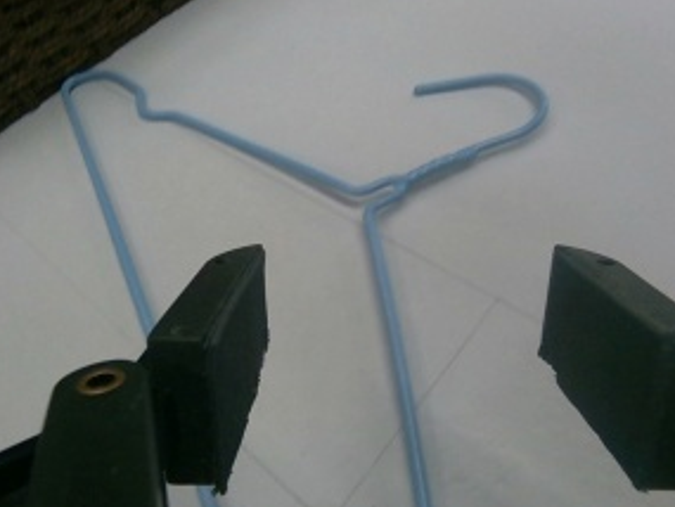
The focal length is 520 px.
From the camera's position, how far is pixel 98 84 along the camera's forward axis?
0.313 metres

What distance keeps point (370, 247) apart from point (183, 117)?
137 millimetres

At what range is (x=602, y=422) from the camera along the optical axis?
0.083 m

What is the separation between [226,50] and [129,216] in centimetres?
12.5

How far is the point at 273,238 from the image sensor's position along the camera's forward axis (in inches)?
8.51

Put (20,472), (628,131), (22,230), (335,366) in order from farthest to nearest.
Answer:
(22,230), (628,131), (335,366), (20,472)

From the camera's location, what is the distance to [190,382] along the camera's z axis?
0.232 ft

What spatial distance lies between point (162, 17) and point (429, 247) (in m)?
0.259

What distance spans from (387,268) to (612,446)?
12.1 cm

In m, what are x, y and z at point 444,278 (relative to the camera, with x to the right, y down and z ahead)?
(0.039, 0.009, 0.188)

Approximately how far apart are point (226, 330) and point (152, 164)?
20.7cm

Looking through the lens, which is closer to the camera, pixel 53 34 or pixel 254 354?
pixel 254 354

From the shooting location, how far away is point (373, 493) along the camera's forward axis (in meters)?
0.151

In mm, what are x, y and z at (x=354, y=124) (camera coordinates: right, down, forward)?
(8, -62, 247)

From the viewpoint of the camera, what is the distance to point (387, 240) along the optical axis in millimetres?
204

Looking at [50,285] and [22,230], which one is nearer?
[50,285]

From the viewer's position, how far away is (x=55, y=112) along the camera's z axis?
0.997ft

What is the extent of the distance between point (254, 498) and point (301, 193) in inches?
4.88

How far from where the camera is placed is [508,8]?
0.276m

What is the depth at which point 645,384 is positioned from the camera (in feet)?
0.235

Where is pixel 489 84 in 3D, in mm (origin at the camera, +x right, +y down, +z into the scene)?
(73, -81, 244)

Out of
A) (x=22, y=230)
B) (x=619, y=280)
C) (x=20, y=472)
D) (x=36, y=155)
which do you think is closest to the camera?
(x=20, y=472)

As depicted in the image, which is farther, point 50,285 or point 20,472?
point 50,285
